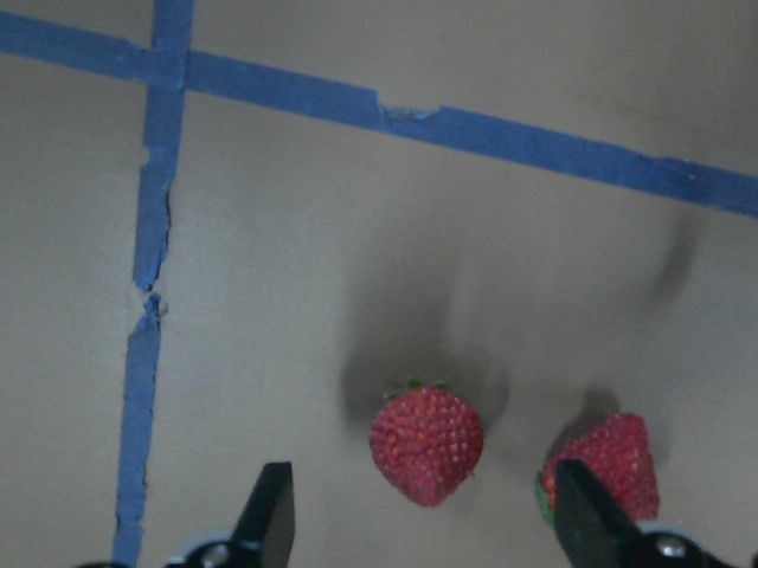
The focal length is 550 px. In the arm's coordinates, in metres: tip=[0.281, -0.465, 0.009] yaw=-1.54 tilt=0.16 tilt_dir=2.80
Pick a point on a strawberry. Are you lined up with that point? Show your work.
Strawberry: pixel (428, 437)
Spot straight below the gripper: (422, 458)
Offset right in the image ≈ 0.002 m
Offset up in the image ≈ 0.023 m
Image right, in the arm's axes = (cos(yaw), sin(yaw)) = (cos(-1.54), sin(-1.54)) = (0.031, -1.000)
Image up, in the arm's axes = (-sin(yaw), cos(yaw)) = (1.000, 0.031)
Move = offset right × image right + offset up × image up = 0.002 × (0.031, -1.000) + 0.023 × (1.000, 0.031) = (0.023, -0.001) m
New position = tip + move = (0.281, -0.465) + (0.023, -0.001) = (0.304, -0.466) m
Distance to move = √(0.023² + (-0.001)²) = 0.023 m
Lined up (within 0.02 m)? 0.023 ≥ 0.02, so no
